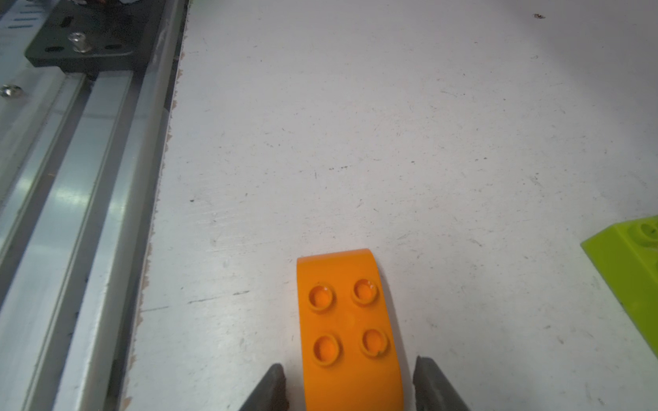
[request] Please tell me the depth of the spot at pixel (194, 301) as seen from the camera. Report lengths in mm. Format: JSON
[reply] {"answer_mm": 108}
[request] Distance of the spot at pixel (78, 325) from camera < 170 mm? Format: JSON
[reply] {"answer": true}
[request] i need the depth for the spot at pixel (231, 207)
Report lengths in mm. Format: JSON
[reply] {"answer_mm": 133}
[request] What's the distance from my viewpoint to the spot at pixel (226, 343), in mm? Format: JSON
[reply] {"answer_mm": 100}
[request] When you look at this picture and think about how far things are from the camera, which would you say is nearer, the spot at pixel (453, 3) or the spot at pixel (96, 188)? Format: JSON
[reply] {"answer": "spot at pixel (96, 188)"}
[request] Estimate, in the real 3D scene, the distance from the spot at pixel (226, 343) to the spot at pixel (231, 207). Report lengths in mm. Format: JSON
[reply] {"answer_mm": 60}
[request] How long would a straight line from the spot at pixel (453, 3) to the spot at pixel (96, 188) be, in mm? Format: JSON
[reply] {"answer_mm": 318}
